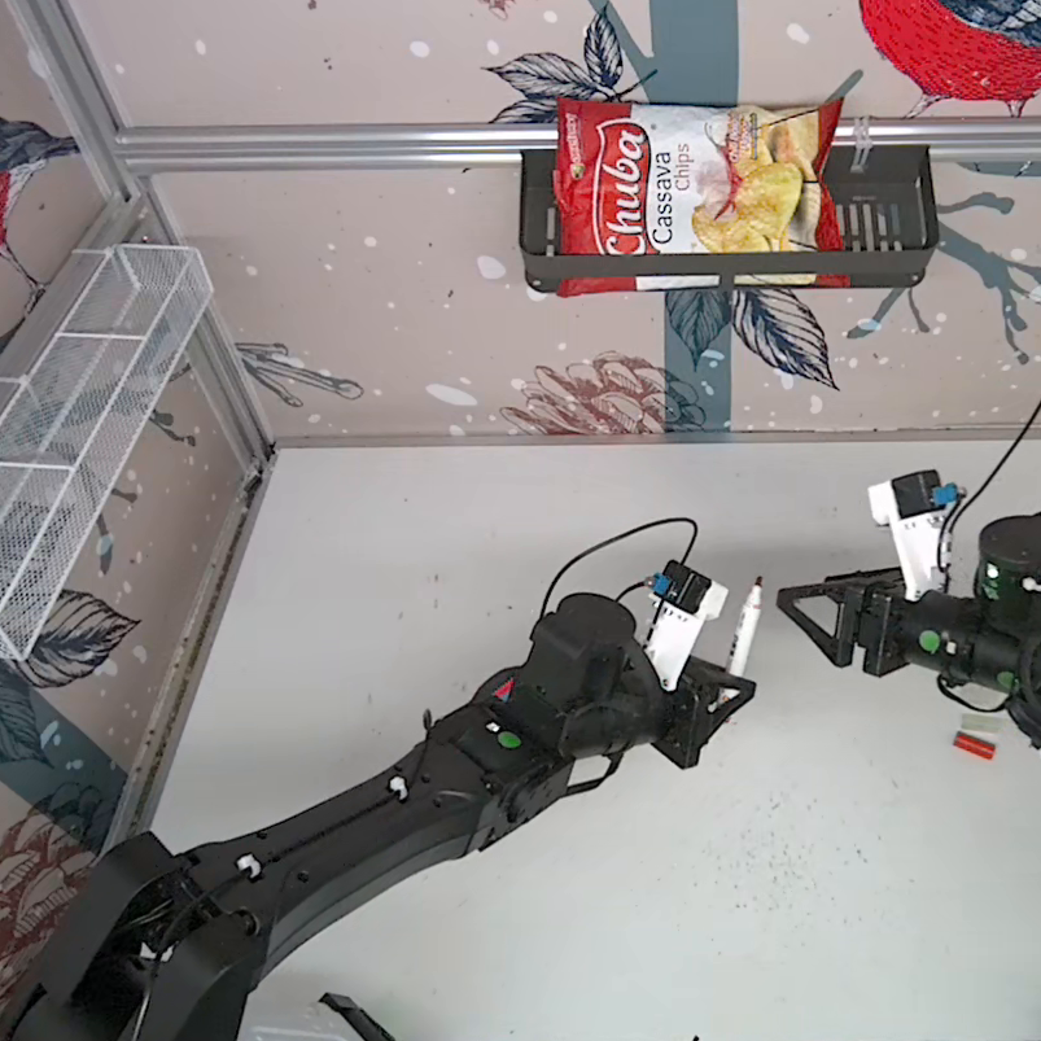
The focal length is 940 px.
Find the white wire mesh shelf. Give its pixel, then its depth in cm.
(74, 402), 83.7 cm
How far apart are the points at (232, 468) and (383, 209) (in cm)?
44.5
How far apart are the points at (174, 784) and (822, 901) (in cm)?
64.5
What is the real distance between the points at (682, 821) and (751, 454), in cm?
52.9
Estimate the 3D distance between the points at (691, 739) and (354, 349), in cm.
72.5
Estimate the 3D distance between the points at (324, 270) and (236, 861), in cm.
79.1
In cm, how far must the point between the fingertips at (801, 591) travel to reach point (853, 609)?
9.6
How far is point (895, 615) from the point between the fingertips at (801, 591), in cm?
10.7
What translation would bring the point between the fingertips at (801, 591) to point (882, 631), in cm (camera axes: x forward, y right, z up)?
-10.3, 4.1, -2.0
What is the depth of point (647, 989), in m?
0.810
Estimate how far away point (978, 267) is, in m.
1.098
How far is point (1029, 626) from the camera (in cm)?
60.6
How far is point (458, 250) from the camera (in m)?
1.053
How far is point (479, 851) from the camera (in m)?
0.601
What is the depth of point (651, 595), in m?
0.721
